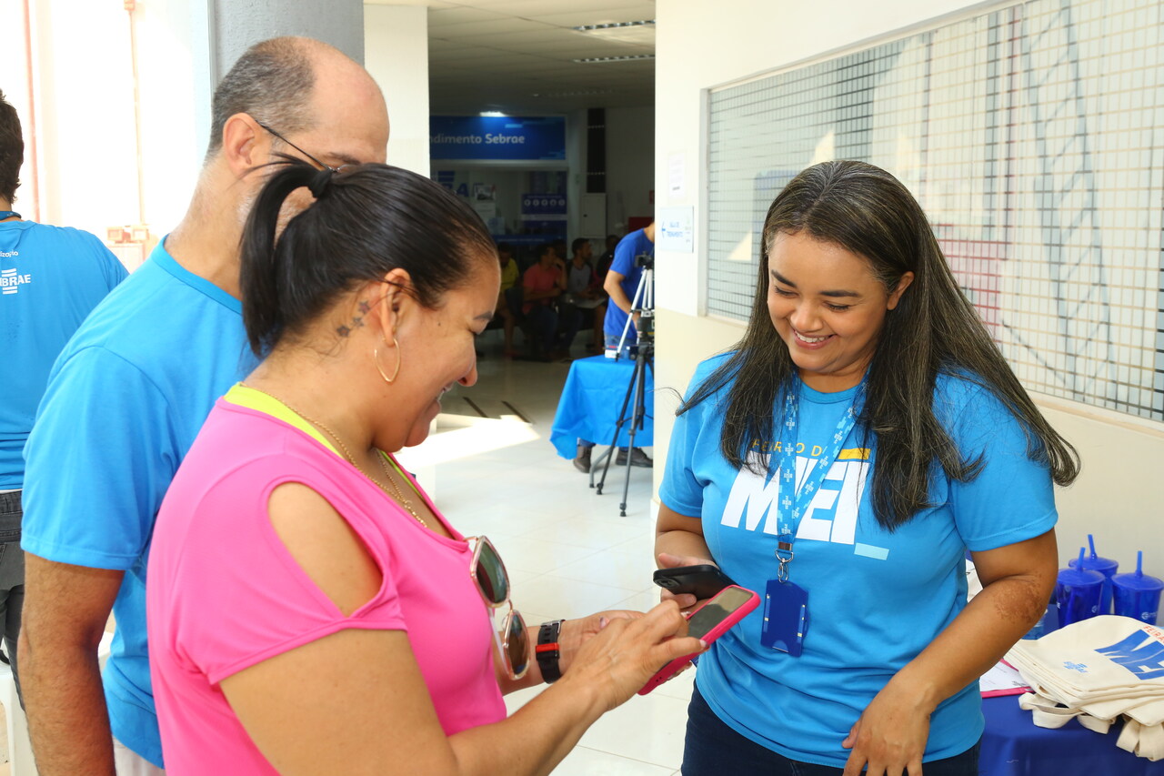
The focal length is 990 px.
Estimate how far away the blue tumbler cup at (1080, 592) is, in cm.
204.1
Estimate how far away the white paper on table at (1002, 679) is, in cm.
189.2
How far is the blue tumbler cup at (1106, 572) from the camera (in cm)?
208.0
